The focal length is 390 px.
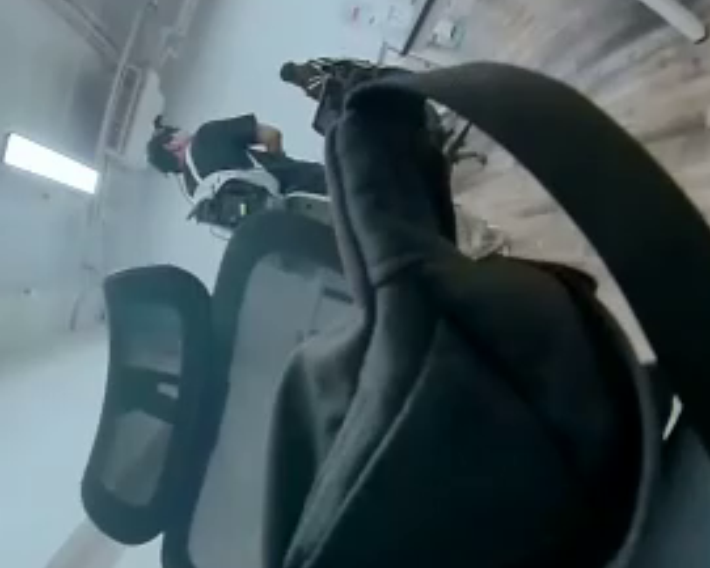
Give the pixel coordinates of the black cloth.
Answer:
[454,409]

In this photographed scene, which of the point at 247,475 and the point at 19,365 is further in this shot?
the point at 19,365

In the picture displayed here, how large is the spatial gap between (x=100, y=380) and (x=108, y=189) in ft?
7.649

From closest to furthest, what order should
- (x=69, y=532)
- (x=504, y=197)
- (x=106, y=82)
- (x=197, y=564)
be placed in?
(x=197, y=564)
(x=69, y=532)
(x=504, y=197)
(x=106, y=82)

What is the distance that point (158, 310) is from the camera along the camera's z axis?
1.326 ft

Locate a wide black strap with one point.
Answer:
(677, 320)

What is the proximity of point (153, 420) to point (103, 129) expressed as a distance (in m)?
3.794

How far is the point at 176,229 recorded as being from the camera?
4.108 meters

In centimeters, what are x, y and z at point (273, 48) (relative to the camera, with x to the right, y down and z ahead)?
(-76.4, -254.4, 415.6)

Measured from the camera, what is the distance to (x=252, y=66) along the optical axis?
4.148 metres

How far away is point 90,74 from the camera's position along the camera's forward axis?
3.236m

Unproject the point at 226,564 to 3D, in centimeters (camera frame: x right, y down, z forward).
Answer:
(-15.9, 35.3, 40.0)

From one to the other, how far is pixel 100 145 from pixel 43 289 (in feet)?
4.620

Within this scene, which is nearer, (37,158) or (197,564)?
(197,564)

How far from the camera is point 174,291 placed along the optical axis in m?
0.398

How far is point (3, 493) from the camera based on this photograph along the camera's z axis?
1006 mm

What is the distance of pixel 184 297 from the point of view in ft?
1.321

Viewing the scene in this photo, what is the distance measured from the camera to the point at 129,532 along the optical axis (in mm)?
363

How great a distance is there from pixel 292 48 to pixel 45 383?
398.7 centimetres
